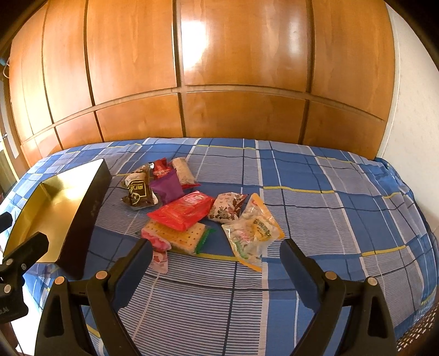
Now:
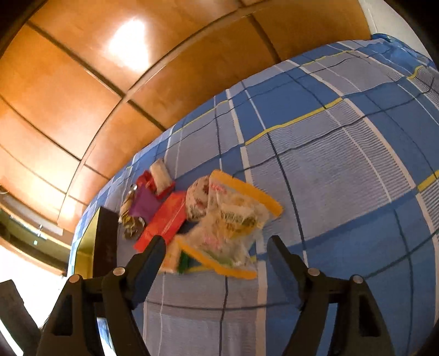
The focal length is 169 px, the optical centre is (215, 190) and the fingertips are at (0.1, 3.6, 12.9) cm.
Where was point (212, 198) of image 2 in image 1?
[247, 209]
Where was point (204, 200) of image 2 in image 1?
[233, 208]
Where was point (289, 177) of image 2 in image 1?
[290, 220]
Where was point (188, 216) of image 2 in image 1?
[211, 214]
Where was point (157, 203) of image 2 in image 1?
[182, 191]
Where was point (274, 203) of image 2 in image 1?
[281, 230]
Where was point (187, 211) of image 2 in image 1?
[213, 209]
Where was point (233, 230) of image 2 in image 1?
[260, 234]
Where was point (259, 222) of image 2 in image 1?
[272, 237]
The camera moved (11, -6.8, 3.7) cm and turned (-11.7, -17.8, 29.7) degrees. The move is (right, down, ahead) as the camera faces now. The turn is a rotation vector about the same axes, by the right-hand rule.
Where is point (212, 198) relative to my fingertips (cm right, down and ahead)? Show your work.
In image 1: (247, 209)
Lens distortion: small
With the camera's turn undone = (247, 209) rotated by (11.7, 17.8, -29.7) degrees = (302, 140)
Shift in x = 302 - 212 = 90 px
Pixels from centre = 302 - 215 = 87 px
Depth = (focal length × move right - pixels from centre × move ahead) / shift = (169 × 11 - 87 × 3.7) / 90 = (1859 - 321.9) / 90 = 1537.1 / 90 = 17.1 cm
Right of the camera = (x - centre x) × depth / focal length = (212 - 215) × 17.1 / 169 = -0.3 cm
Down from the camera = (y - centre y) × depth / focal length = (198 - 190) × 17.1 / 169 = 0.8 cm
From the fingertips = (right, down, depth) - fingertips = (-0.3, 0.8, 17.1) - (0.1, 3.6, 12.9) = (-0.4, -2.8, 4.2) cm
Is that point where the fingertips would close? no
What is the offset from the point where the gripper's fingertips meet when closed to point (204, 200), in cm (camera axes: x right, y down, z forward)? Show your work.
In image 1: (233, 208)
Lens distortion: small
With the camera's turn undone = (233, 208) rotated by (11.7, 17.8, -29.7) degrees = (286, 148)
Shift in x = 286 - 204 = 82 px
Pixels from centre = 286 - 215 = 71 px
Depth = (focal length × move right - pixels from centre × move ahead) / shift = (169 × 11 - 71 × 3.7) / 82 = (1859 - 262.7) / 82 = 1596.3 / 82 = 19.5 cm
Right of the camera = (x - centre x) × depth / focal length = (204 - 215) × 19.5 / 169 = -1.3 cm
Down from the camera = (y - centre y) × depth / focal length = (200 - 190) × 19.5 / 169 = 1.2 cm
From the fingertips = (right, down, depth) - fingertips = (-1.3, 1.2, 19.5) - (0.1, 3.6, 12.9) = (-1.4, -2.4, 6.6) cm
Is that point where the fingertips would close? no
